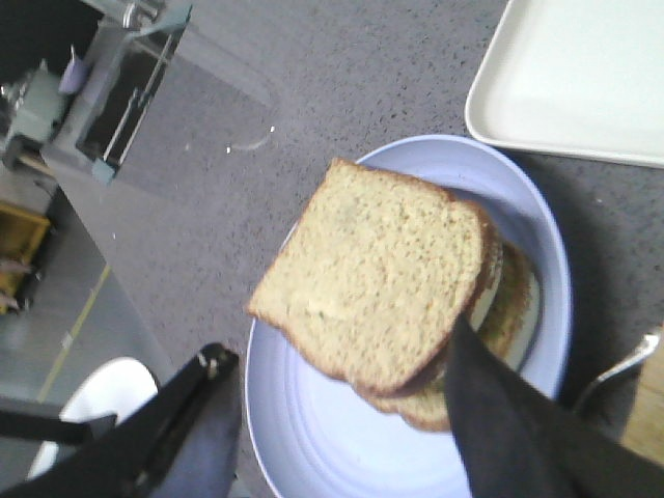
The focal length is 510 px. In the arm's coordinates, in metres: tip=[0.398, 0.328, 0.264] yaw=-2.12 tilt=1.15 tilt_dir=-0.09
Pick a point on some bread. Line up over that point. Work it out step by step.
Bread: pixel (384, 259)
Where the gripper would land: (604, 462)
Offset right in the image ≈ -0.054 m
Offset up in the image ≈ 0.091 m
Image right, in the arm's axes = (cos(yaw), sin(yaw)) = (cos(-2.12), sin(-2.12)) = (-0.522, -0.853)
Image up, in the arm's axes = (-sin(yaw), cos(yaw)) = (0.853, -0.522)
Move = offset right × image right + offset up × image up = -0.054 × (-0.522, -0.853) + 0.091 × (0.853, -0.522) = (0.106, -0.001) m
Goal = tip + move = (0.398, 0.328) + (0.106, -0.001) = (0.504, 0.327) m
Length of the move = √(0.106² + (-0.001)²) = 0.106 m
Lined up to begin with (within 0.02 m)? 0.106 ≥ 0.02, so no
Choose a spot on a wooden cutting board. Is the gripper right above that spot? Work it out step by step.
Wooden cutting board: pixel (644, 433)
Where the gripper would land: (604, 462)
Offset right in the image ≈ 0.021 m
Offset up in the image ≈ 0.004 m
Image right, in the arm's axes = (cos(yaw), sin(yaw)) = (cos(-2.12), sin(-2.12)) = (-0.522, -0.853)
Image up, in the arm's axes = (-sin(yaw), cos(yaw)) = (0.853, -0.522)
Move = offset right × image right + offset up × image up = 0.021 × (-0.522, -0.853) + 0.004 × (0.853, -0.522) = (-0.008, -0.020) m
Goal = tip + move = (0.398, 0.328) + (-0.008, -0.020) = (0.390, 0.308) m
Length of the move = √((-0.008)² + (-0.020)²) = 0.022 m
Lined up (within 0.02 m)? 0.022 ≥ 0.02, so no
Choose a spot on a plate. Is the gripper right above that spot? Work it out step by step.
Plate: pixel (324, 445)
Where the gripper would land: (604, 462)
Offset right in the image ≈ -0.156 m
Offset up in the image ≈ 0.031 m
Image right, in the arm's axes = (cos(yaw), sin(yaw)) = (cos(-2.12), sin(-2.12)) = (-0.522, -0.853)
Image up, in the arm's axes = (-sin(yaw), cos(yaw)) = (0.853, -0.522)
Move = offset right × image right + offset up × image up = -0.156 × (-0.522, -0.853) + 0.031 × (0.853, -0.522) = (0.108, 0.117) m
Goal = tip + move = (0.398, 0.328) + (0.108, 0.117) = (0.506, 0.445) m
Length of the move = √(0.108² + 0.117²) = 0.159 m
Lined up (within 0.02 m)? 0.159 ≥ 0.02, so no
